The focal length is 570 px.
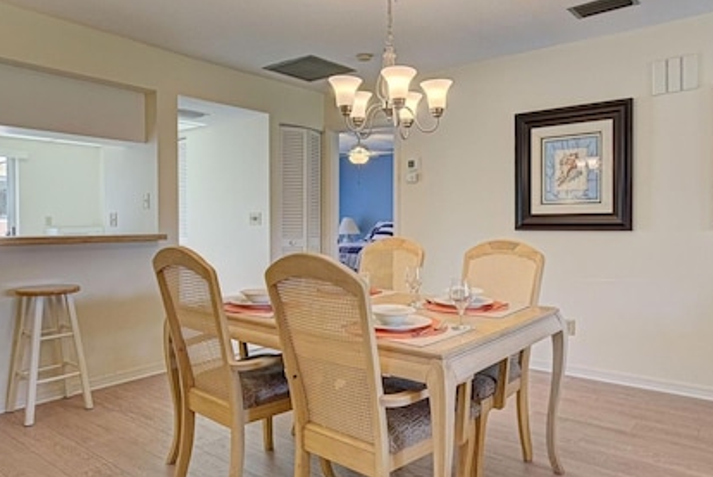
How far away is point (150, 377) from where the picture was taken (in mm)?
3940

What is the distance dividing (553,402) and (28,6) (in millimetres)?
3463

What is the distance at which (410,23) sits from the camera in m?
3.54

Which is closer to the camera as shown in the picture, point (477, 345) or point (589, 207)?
point (477, 345)

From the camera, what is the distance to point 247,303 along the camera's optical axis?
2424 mm

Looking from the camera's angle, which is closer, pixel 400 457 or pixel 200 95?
pixel 400 457

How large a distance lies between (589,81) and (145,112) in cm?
305

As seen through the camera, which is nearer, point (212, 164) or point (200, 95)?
point (200, 95)

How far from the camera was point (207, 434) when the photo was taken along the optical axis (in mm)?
2880

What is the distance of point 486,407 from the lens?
2079mm

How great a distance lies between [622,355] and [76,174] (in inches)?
204

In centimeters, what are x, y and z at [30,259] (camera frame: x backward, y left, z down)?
(-341, 194, 13)

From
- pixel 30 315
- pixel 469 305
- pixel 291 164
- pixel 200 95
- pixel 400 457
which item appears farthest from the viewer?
pixel 291 164

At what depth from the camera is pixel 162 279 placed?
2.20 m

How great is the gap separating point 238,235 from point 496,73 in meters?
2.61

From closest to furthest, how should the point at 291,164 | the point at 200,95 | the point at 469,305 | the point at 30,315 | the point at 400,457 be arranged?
the point at 400,457, the point at 469,305, the point at 30,315, the point at 200,95, the point at 291,164

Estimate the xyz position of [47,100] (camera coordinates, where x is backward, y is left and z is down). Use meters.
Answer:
(-3.58, 1.89, -0.83)

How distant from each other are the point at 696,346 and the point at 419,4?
2.64 metres

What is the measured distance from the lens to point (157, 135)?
4028 mm

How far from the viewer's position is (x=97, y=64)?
368cm

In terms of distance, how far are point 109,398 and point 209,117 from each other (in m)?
2.68

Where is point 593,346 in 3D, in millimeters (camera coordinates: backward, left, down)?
(-3832, -1634, 752)

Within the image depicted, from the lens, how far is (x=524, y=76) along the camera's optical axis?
414cm
